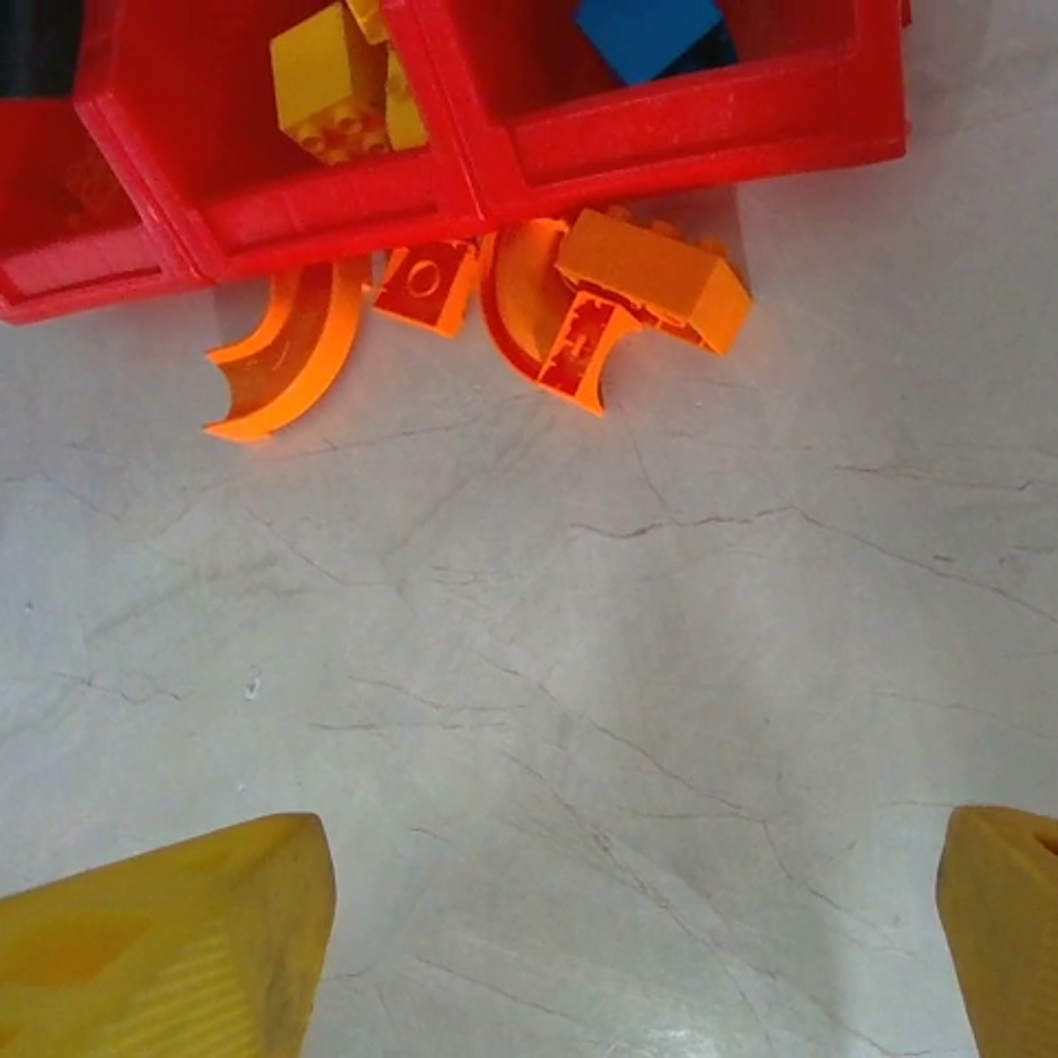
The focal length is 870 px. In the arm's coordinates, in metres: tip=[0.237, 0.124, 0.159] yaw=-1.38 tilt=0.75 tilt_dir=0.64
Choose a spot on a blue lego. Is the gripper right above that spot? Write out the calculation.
Blue lego: pixel (646, 38)
Where the gripper would land: (843, 768)
Offset right in the image: about -0.035 m
Offset up in the image: about 0.201 m
Image right, in the arm's axes = (cos(yaw), sin(yaw)) = (cos(-1.38), sin(-1.38)) = (0.190, -0.982)
Image up, in the arm's axes = (-sin(yaw), cos(yaw)) = (0.982, 0.190)
Move = offset right * image right + offset up * image up = -0.035 * (0.190, -0.982) + 0.201 * (0.982, 0.190) = (0.191, 0.073) m
New position = tip + move = (0.237, 0.124) + (0.191, 0.073) = (0.428, 0.197) m
Distance to move = sqrt(0.191^2 + 0.073^2) = 0.204 m
Lined up (within 0.02 m)? 0.204 >= 0.02, so no
